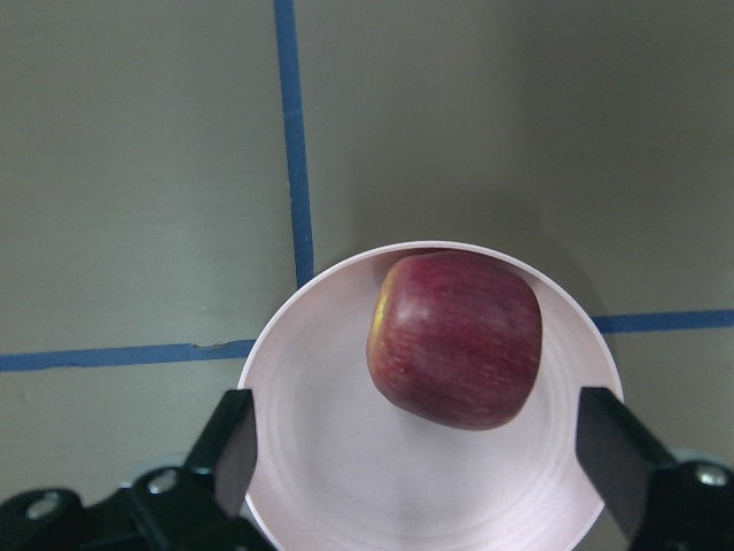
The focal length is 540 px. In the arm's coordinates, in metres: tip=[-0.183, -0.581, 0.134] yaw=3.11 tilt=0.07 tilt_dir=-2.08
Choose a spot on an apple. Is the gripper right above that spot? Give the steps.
Apple: pixel (454, 341)
Where the gripper would land: (404, 352)
Offset right in the picture ≈ 0.019 m
Offset up in the picture ≈ 0.006 m
Picture right, in the arm's axes = (cos(yaw), sin(yaw)) = (cos(3.11), sin(3.11)) = (-1.000, 0.032)
Picture up, in the arm's axes = (-sin(yaw), cos(yaw)) = (-0.032, -1.000)
Move = offset right · picture right + offset up · picture up = 0.019 · (-1.000, 0.032) + 0.006 · (-0.032, -1.000) = (-0.019, -0.005) m
Goal = tip + move = (-0.183, -0.581) + (-0.019, -0.005) = (-0.202, -0.586) m
Length of the move = √((-0.019)² + (-0.005)²) = 0.01965 m
Lined up (within 0.02 m)? 0.01965 < 0.02, so yes
